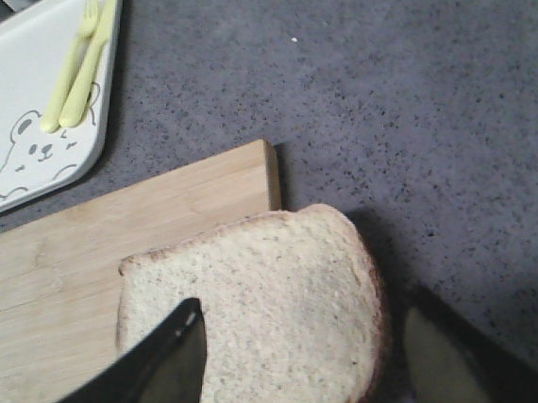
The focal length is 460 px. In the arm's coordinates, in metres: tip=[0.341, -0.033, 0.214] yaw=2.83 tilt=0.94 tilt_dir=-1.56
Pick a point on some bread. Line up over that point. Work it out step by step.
Bread: pixel (286, 281)
Where the gripper would land: (412, 383)
Offset right in the picture ≈ -0.044 m
Offset up in the picture ≈ 0.043 m
Picture right, in the arm's axes = (cos(yaw), sin(yaw)) = (cos(2.83), sin(2.83)) = (-0.952, 0.307)
Picture up, in the arm's axes = (-sin(yaw), cos(yaw)) = (-0.307, -0.952)
Move = offset right · picture right + offset up · picture up = -0.044 · (-0.952, 0.307) + 0.043 · (-0.307, -0.952) = (0.029, -0.054) m
Target = tip + move = (0.341, -0.033) + (0.029, -0.054) = (0.370, -0.087) m
Length of the move = √(0.029² + (-0.054)²) = 0.061 m
Lined up before the move (within 0.02 m)? 0.061 ≥ 0.02, so no
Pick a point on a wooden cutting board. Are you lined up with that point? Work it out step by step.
Wooden cutting board: pixel (59, 260)
Where the gripper would land: (412, 383)
Offset right in the picture ≈ -0.216 m
Offset up in the picture ≈ 0.090 m
Picture right, in the arm's axes = (cos(yaw), sin(yaw)) = (cos(2.83), sin(2.83)) = (-0.952, 0.307)
Picture up, in the arm's axes = (-sin(yaw), cos(yaw)) = (-0.307, -0.952)
Move = offset right · picture right + offset up · picture up = -0.216 · (-0.952, 0.307) + 0.090 · (-0.307, -0.952) = (0.178, -0.152) m
Target = tip + move = (0.341, -0.033) + (0.178, -0.152) = (0.519, -0.185) m
Length of the move = √(0.178² + (-0.152)²) = 0.234 m
Lined up (within 0.02 m)? 0.234 ≥ 0.02, so no
